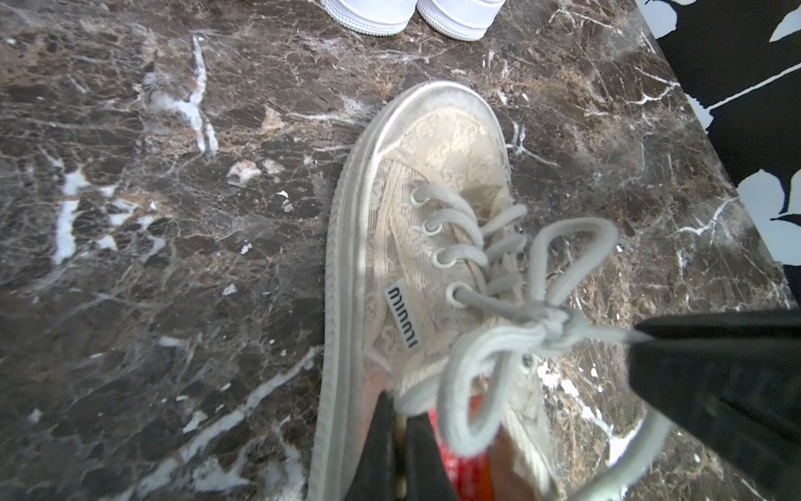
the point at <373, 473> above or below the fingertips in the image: Below.
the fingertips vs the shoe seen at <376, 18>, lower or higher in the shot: Lower.
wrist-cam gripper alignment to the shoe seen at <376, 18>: Left 1.1 cm / up 13.1 cm.
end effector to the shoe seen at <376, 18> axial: 18.0 cm.
